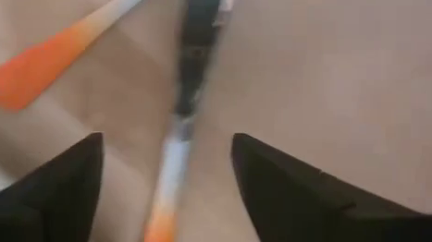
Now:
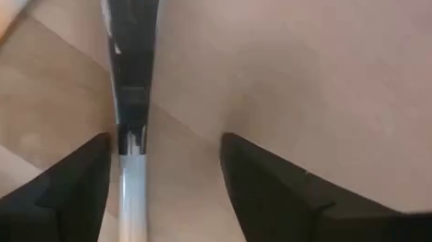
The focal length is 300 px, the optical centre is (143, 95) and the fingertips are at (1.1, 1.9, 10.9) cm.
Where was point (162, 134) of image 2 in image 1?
[203, 127]
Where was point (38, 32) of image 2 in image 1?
[122, 41]
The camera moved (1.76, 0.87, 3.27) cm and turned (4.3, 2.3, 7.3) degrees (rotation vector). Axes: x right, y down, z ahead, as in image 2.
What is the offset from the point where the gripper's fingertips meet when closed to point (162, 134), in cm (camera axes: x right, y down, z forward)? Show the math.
Match in image 1: (203, 127)
Lens distortion: small
Without the rotation = (203, 127) rotated by (-4.3, -2.3, -7.3) degrees = (196, 142)
Disparity in x = 196 - 162 = 34 px
Pixels from centre = 196 - 143 = 53 px
Depth = (focal length * move right - pixels from centre * move ahead) / disparity = (300 * 1.76 - 53 * 3.27) / 34 = (528 - 173.31) / 34 = 354.69 / 34 = 10.4 cm
Right of the camera = (x - centre x) * depth / focal length = (162 - 143) * 10.4 / 300 = 0.7 cm
Down from the camera = (y - centre y) * depth / focal length = (134 - 95) * 10.4 / 300 = 1.4 cm
From the fingertips = (right, down, depth) - fingertips = (0.7, 1.4, 10.4) - (1.1, 1.9, 10.9) = (-0.4, -0.5, -0.5) cm
Between the fingers? yes
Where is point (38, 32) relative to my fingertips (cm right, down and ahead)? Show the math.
Match in image 1: (122, 41)
Lens distortion: small
Without the rotation = (122, 41) rotated by (-4.3, -2.3, -7.3) degrees = (105, 68)
Disparity in x = 105 - 38 = 67 px
Pixels from centre = 105 - 143 = -38 px
Depth = (focal length * move right - pixels from centre * move ahead) / disparity = (300 * 1.76 - (-38) * 3.27) / 67 = (528 - (-124.26)) / 67 = 652.26 / 67 = 9.7 cm
Right of the camera = (x - centre x) * depth / focal length = (38 - 143) * 9.7 / 300 = -3.4 cm
Down from the camera = (y - centre y) * depth / focal length = (32 - 95) * 9.7 / 300 = -2.0 cm
From the fingertips = (right, down, depth) - fingertips = (-3.4, -2.0, 9.7) - (1.1, 1.9, 10.9) = (-4.5, -3.9, -1.2) cm
Between the fingers? no
